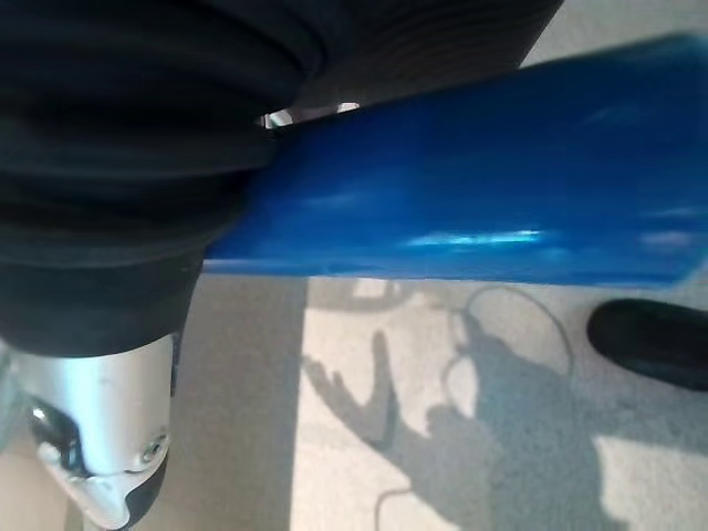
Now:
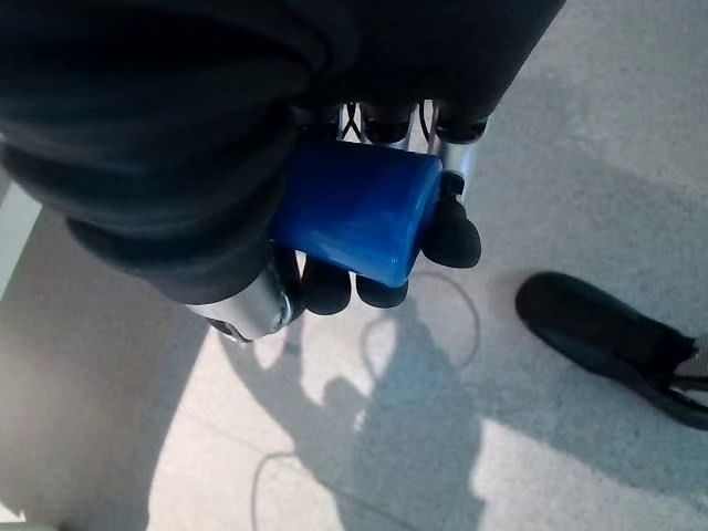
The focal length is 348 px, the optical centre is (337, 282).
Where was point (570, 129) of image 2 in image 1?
hidden
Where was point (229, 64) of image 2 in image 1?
on the gripper
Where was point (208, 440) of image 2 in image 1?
out of view
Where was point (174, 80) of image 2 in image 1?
on the gripper
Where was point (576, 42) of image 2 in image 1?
hidden
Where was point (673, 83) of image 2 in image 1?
hidden
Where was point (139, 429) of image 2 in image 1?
out of view
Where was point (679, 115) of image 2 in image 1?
hidden
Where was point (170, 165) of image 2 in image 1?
on the gripper
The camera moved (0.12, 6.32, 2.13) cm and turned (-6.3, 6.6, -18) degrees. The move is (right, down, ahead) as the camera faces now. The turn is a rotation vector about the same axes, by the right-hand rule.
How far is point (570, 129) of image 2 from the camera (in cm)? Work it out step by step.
Match in image 1: hidden, so can't triangulate
Depth ≈ 37.8 cm
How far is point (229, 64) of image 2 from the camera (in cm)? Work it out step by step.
Match in image 1: it moves with the camera, so can't triangulate
Depth ≈ 4.5 cm
